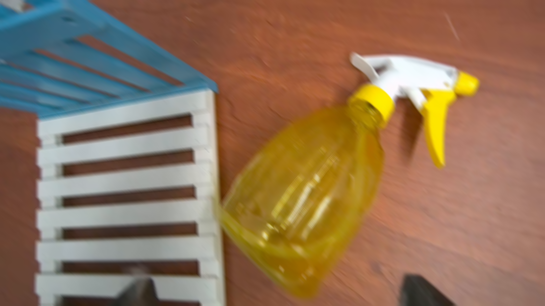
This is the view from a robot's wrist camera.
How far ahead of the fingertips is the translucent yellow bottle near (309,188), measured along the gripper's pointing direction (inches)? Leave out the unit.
2.8
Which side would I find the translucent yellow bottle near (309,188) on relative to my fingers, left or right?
right
